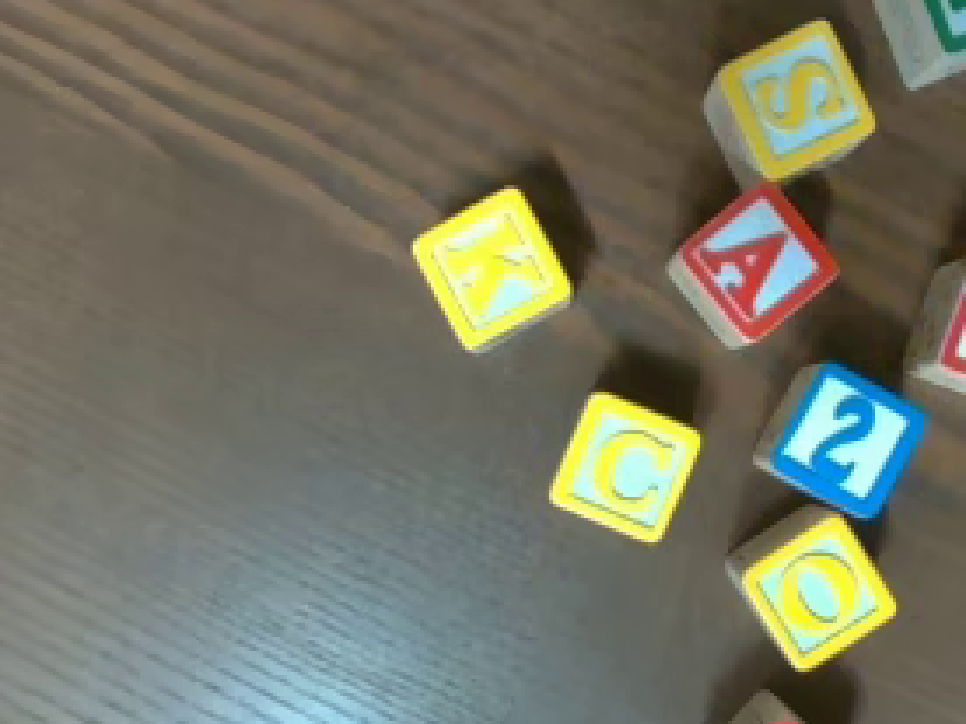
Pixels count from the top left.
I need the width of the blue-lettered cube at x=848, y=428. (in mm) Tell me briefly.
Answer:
Around 35 mm across.
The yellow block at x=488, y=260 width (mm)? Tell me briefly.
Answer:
30 mm or so.
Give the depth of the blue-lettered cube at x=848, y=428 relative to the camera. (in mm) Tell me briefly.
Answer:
About 277 mm.
